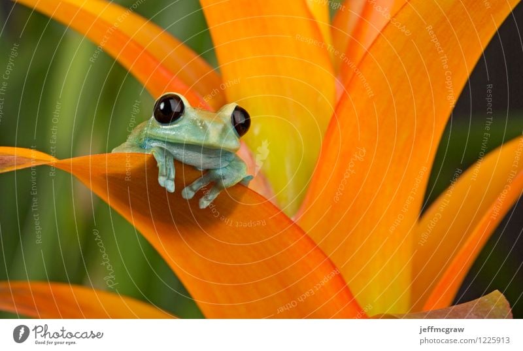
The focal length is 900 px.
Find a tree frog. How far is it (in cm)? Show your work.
Pixel: (193, 144)
Endpoints: (136, 127), (246, 165)
Size in pixels = √((246 − 136)² + (165 − 127)²) = 116 px
Actual size ≈ 2.1 cm
Distance from the camera = focal length × actual size / size in pixels = 900 × 2.1 / 116 = 16.3 cm
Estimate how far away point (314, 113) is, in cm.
19.1
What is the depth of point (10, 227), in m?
0.182
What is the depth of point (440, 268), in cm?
19.6
